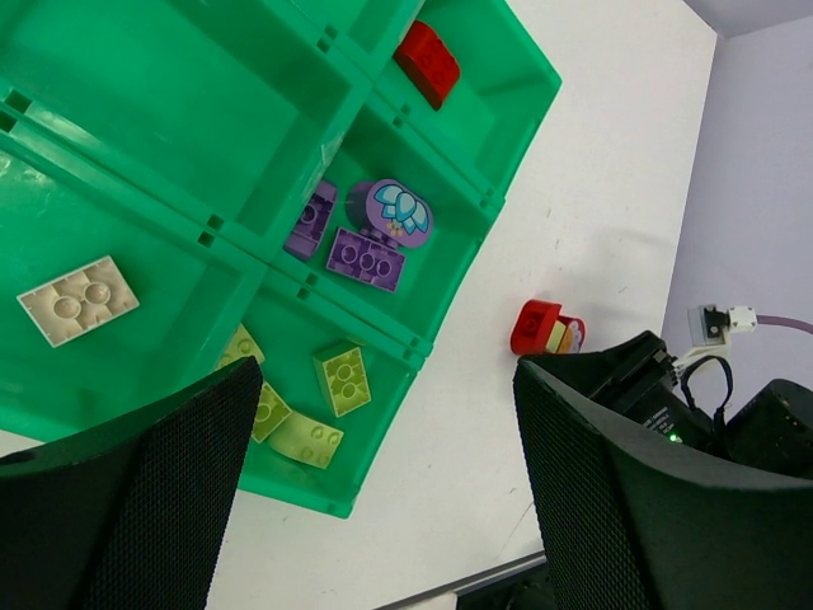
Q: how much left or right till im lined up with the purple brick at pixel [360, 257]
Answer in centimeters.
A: Left: 3 centimeters.
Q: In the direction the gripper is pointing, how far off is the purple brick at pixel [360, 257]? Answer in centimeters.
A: Around 18 centimeters.
